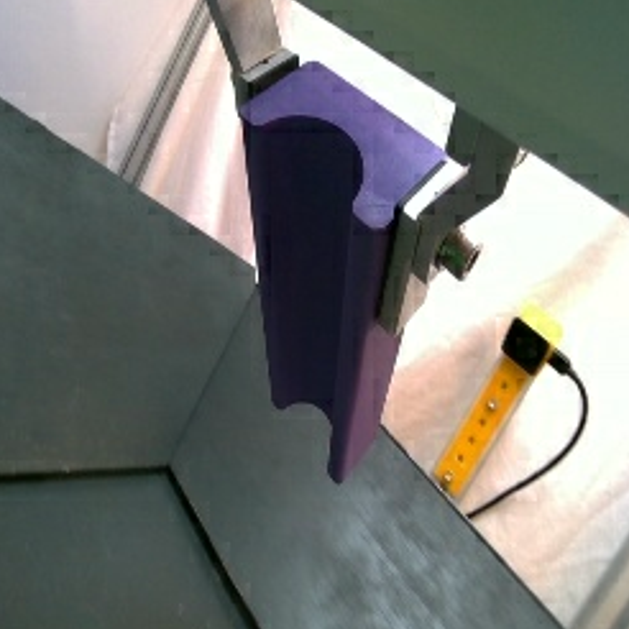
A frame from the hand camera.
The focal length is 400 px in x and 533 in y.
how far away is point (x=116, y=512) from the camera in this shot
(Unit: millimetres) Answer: approximately 324 mm
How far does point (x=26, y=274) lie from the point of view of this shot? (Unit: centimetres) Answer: approximately 30 cm
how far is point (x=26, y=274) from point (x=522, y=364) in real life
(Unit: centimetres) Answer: approximately 47 cm
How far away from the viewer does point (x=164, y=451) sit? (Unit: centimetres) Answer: approximately 40 cm
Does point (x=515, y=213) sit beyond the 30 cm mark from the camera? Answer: yep
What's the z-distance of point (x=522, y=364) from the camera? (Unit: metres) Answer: approximately 0.44 m
